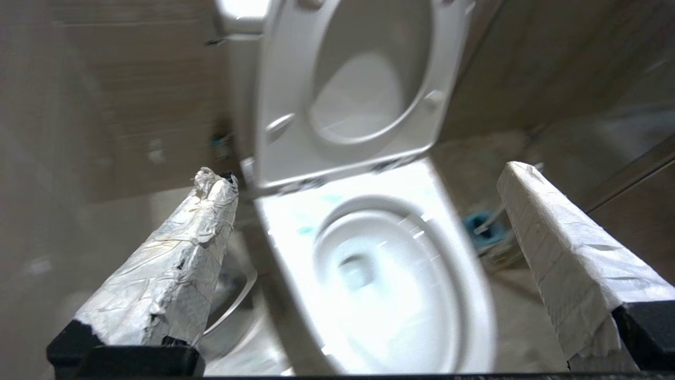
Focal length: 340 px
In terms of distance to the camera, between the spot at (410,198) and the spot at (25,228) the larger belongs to the spot at (410,198).
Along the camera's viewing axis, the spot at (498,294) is 109 centimetres out.
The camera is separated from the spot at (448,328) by 69 centimetres.
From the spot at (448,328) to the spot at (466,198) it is 65 centimetres.
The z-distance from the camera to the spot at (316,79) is 57 centimetres.
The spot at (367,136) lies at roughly 68 centimetres from the camera.
